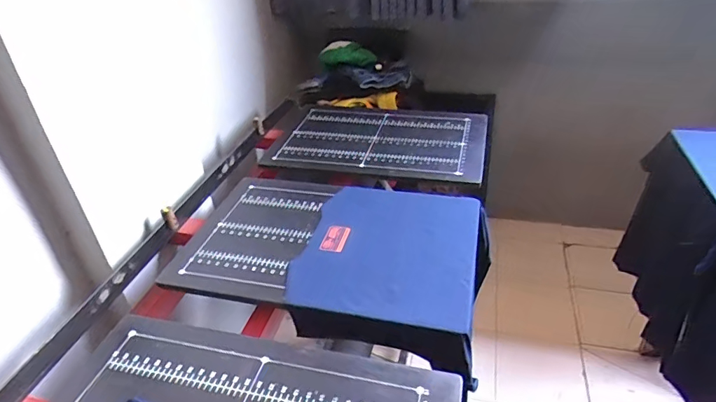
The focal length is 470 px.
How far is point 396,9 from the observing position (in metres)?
1.917

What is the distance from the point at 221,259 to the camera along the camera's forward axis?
38.89 inches

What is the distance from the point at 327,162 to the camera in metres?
1.343

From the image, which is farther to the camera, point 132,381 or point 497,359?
point 497,359

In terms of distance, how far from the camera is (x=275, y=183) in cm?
128.6

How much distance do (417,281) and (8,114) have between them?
780mm

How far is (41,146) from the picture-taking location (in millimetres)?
819

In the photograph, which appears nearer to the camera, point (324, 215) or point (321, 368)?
point (321, 368)

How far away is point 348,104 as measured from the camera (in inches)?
69.73

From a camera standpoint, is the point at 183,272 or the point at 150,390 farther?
the point at 183,272

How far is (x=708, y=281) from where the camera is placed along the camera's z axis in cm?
109.1

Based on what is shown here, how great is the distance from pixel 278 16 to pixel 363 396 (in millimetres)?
1796

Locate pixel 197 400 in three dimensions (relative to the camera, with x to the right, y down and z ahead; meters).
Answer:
(-0.244, 0.303, 0.715)

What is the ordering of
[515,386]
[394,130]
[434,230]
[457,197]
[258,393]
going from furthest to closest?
[515,386], [394,130], [457,197], [434,230], [258,393]

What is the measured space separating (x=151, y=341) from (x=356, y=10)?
1703 millimetres

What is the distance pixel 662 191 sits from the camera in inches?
55.49

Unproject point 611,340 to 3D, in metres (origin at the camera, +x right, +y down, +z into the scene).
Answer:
(1.065, 0.583, 1.975)

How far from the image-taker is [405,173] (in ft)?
4.178

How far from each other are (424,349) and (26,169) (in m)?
0.793

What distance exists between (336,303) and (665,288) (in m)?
1.055

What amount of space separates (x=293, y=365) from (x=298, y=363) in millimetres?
10

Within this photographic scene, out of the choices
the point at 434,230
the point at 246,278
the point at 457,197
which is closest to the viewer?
the point at 246,278

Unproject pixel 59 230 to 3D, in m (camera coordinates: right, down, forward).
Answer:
(-0.591, 0.059, 0.931)
